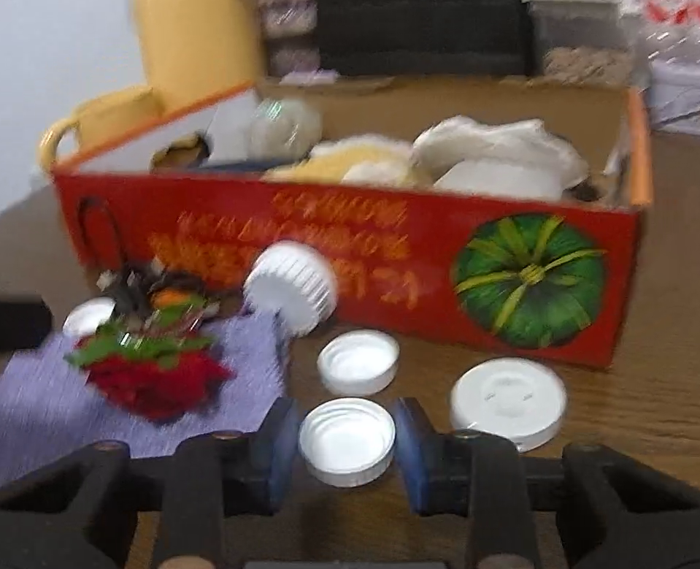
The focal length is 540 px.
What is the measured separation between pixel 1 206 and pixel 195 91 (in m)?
1.218

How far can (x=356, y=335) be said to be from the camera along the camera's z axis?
225mm

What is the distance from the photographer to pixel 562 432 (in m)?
0.179

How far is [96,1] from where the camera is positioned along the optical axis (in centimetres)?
87.4

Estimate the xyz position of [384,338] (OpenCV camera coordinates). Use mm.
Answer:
(15, 24, 238)

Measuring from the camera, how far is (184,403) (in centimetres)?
19.1

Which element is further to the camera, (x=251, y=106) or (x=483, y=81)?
(x=251, y=106)

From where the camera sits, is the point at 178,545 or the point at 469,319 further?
the point at 469,319

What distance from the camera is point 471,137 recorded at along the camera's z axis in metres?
0.277

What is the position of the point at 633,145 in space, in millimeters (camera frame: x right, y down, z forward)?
(135, -66, 229)

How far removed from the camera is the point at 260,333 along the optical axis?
0.740ft

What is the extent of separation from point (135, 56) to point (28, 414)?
899 mm

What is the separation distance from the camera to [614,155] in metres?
0.351

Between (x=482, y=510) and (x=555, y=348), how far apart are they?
0.147 m

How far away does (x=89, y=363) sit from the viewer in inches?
7.19

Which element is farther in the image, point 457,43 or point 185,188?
point 457,43

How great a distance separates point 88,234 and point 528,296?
0.854 feet
